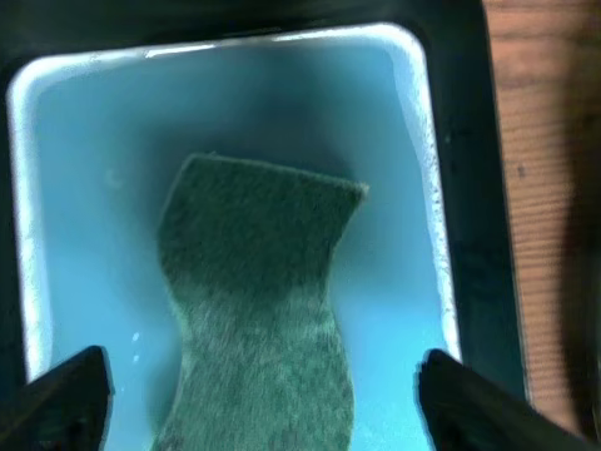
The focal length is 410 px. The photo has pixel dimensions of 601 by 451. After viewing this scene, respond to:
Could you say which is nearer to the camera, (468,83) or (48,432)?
(48,432)

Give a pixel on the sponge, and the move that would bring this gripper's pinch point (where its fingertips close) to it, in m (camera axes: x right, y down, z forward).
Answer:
[256,288], offset (-0.009, -0.008, 0.072)

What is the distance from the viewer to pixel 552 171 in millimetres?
190

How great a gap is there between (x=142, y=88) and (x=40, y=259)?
0.280 feet

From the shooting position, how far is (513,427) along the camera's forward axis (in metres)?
0.065

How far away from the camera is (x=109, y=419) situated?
16.2 centimetres

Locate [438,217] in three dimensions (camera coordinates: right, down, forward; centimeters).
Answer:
(5.9, -0.4, 18.2)

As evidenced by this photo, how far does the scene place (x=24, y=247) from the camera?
16.2 cm

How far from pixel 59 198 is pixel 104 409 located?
108 millimetres

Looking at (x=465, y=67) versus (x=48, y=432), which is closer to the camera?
(x=48, y=432)

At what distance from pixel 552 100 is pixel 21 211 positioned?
0.781ft

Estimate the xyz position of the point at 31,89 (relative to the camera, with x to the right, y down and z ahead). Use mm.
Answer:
(-116, -59, 165)

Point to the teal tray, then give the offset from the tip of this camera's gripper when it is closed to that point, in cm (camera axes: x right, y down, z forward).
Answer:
(75, 226), offset (-8.6, -3.4, 7.0)

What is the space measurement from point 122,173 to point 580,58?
0.210 metres

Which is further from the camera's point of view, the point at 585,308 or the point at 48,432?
the point at 585,308

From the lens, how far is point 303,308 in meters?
0.169

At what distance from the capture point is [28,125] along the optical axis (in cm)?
16.4

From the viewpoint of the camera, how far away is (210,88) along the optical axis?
174 millimetres

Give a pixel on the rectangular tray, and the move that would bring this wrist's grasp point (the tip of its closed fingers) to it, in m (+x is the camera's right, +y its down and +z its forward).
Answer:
[87,188], offset (-0.082, -0.050, 0.071)

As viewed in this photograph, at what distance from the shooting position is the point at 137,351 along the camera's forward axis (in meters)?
0.165
